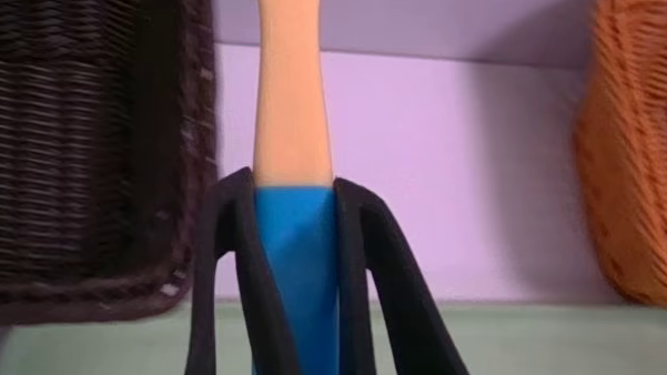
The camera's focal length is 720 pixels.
Input: What's the depth to the spot at (390,151), in cm? A rough figure will do.
Output: 44
Input: The spoon at (295,36) — depth, in cm? A rough figure will do.
Output: 14
Input: Can you see whether the spot at (628,68) or the spot at (324,347) is farther from the camera?
Output: spot at (628,68)
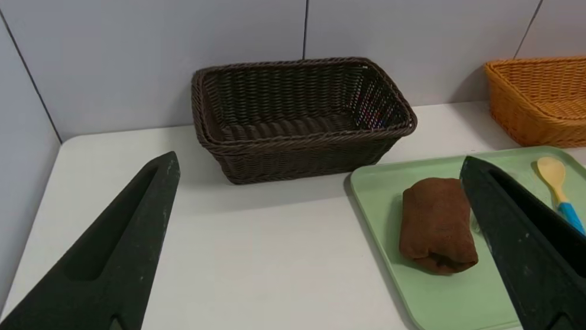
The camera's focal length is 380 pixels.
Input: What's the depth to the towel at (436,225), in cm? A rough figure will do.
Output: 43
Input: The spot at (338,287) — depth, in cm? A rough figure will do.
Output: 43
Input: Can you see whether the spot at (319,168) or the spot at (392,65) is farther from the camera?
Output: spot at (392,65)
